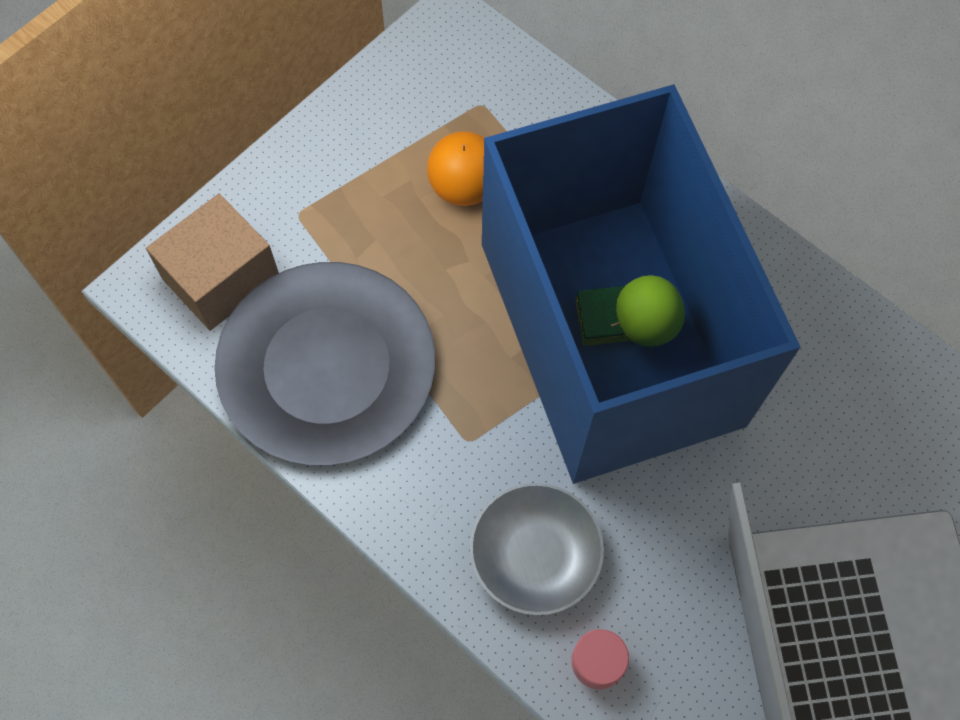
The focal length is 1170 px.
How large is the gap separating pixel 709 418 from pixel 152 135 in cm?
79.2

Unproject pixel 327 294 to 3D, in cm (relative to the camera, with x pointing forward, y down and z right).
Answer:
(130.5, -7.3, -17.0)

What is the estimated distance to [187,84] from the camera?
1469 mm

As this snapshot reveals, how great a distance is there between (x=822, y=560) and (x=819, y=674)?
0.115 metres

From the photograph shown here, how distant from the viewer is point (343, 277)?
4.291ft

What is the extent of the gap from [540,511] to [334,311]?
0.321m

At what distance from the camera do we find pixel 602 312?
127.9cm

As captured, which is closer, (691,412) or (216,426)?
(691,412)

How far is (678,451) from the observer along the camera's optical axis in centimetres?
124.9

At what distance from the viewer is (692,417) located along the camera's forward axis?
45.32 inches

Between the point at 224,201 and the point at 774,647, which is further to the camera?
the point at 224,201

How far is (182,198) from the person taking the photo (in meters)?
1.631

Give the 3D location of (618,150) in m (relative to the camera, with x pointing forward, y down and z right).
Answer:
(1.232, -0.221, 0.146)

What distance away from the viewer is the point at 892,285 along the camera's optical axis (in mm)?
2088

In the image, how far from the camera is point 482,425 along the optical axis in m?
1.257

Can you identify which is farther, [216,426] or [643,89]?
[643,89]

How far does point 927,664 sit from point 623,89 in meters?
1.371
